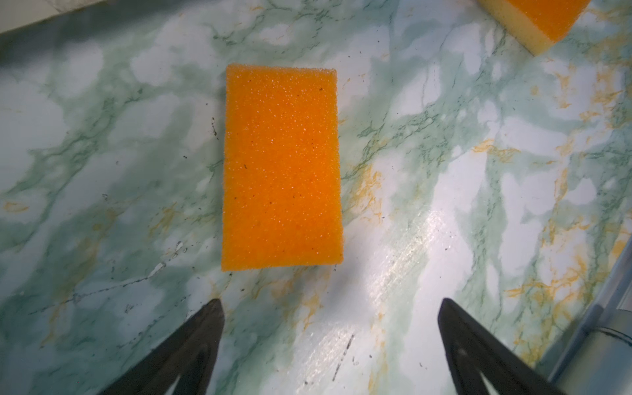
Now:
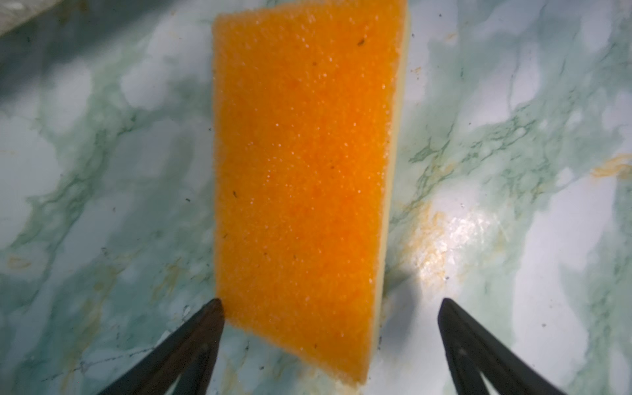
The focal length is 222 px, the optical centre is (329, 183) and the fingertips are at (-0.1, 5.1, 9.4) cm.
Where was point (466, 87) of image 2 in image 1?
[395, 89]
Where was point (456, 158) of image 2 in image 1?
[389, 135]
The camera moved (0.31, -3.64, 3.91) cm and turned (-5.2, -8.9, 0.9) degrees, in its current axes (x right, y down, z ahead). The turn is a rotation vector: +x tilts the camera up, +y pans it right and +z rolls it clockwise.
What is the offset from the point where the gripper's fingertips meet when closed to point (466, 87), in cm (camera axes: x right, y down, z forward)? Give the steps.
In image 1: (395, 89)
Lens distortion: small, but non-square pixels can throw off triangulation
Depth by eye ~ 11.6 cm
Right of the camera ~ 7.1 cm
Down from the camera ~ -4.7 cm
Offset = (right, down, depth) - fingertips = (7.1, -4.7, 11.6) - (-0.1, 5.1, 9.4) = (7.2, -9.8, 2.2) cm
Between the fingers? no
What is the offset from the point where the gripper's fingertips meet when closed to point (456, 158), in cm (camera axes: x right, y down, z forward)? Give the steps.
In image 1: (389, 135)
Lens distortion: small
Corrected for the turn = (389, 135) rotated by (5.2, 8.9, -0.9) degrees = (429, 109)
Shift in y = 109 - 158 = -49 px
Pixels from centre = 109 - 183 = -74 px
Depth = (focal length * move down - pixels from centre * move ahead) / shift = (222 * (-3.64) - (-74) * 3.91) / (-49) = (-808.08 - (-289.34)) / (-49) = -518.74 / (-49) = 10.6 cm
Right of the camera = (x - centre x) * depth / focal length = (456 - 329) * 10.6 / 222 = 6.1 cm
Down from the camera = (y - centre y) * depth / focal length = (158 - 183) * 10.6 / 222 = -1.2 cm
Offset = (right, down, depth) - fingertips = (6.1, -1.2, 10.6) - (-0.1, 5.1, 9.4) = (6.2, -6.3, 1.2) cm
Between the fingers? no
